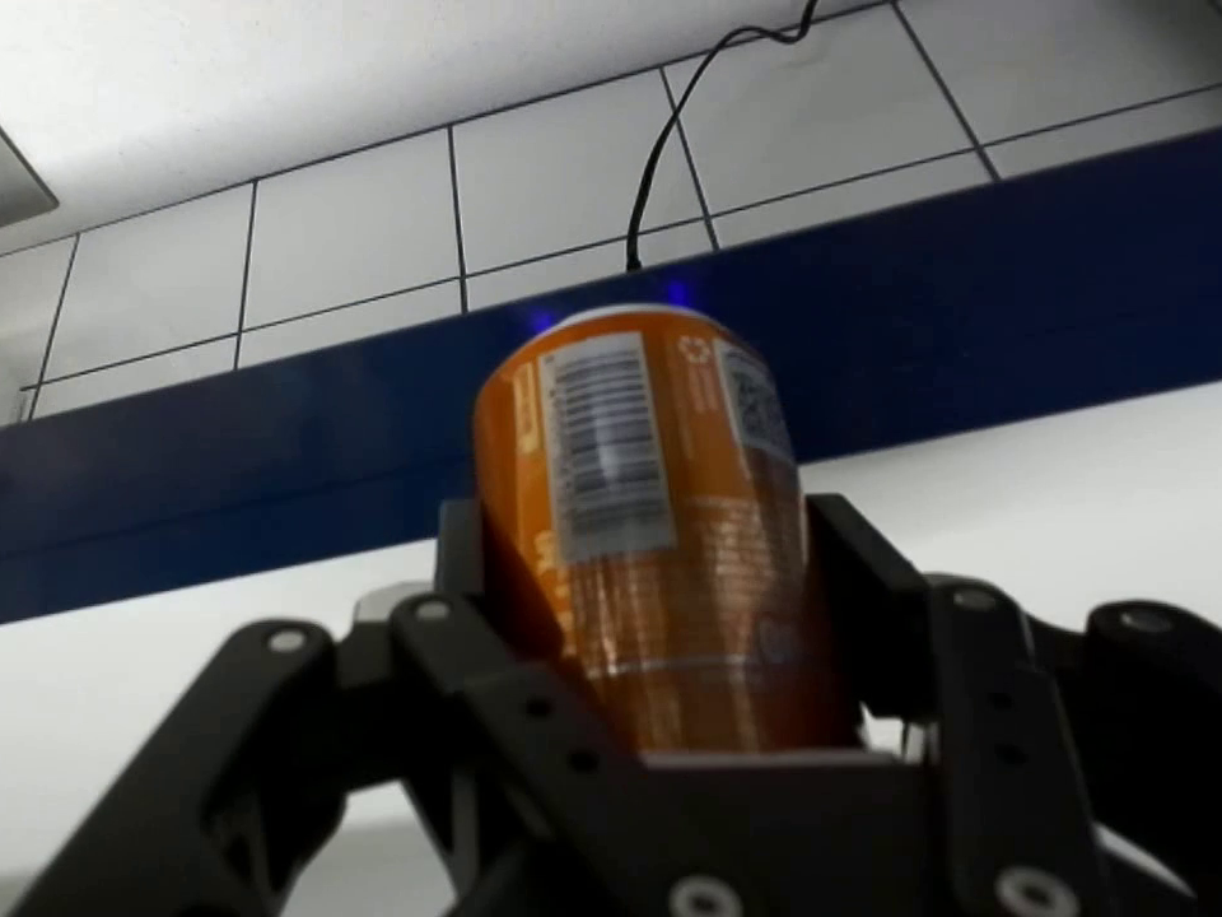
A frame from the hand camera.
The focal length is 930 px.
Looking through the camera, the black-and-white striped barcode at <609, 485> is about 13.9 centimeters away.
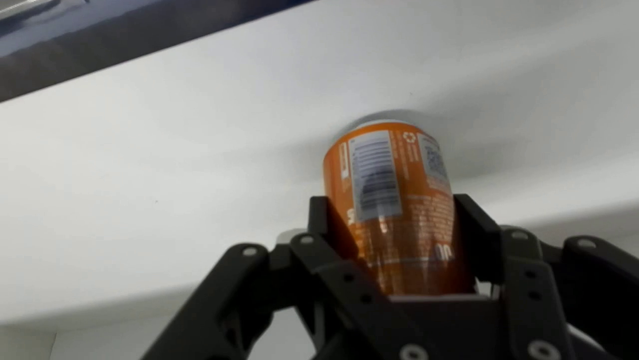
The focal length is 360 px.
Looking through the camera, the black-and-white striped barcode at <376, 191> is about 14.0 centimeters away.
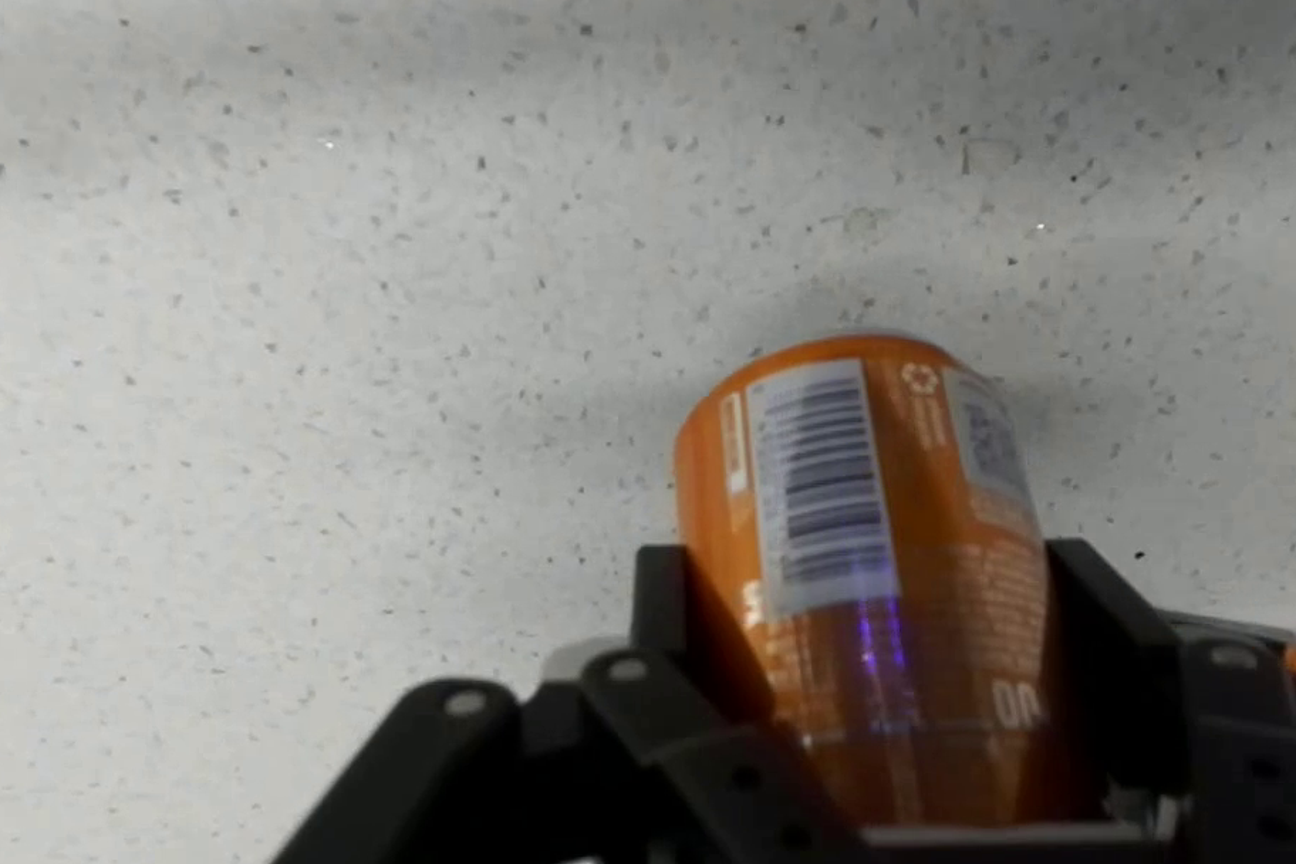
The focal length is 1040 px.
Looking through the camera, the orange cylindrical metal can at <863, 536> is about 13.9 centimeters away.
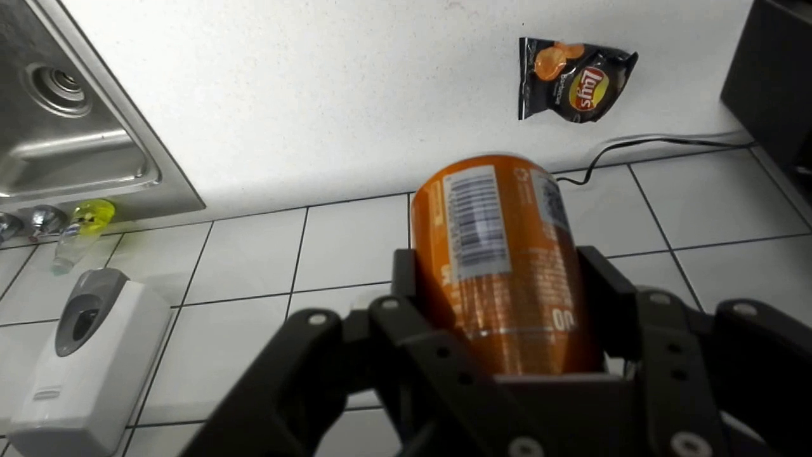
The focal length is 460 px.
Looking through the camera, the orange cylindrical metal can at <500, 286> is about 13.0 centimeters away.
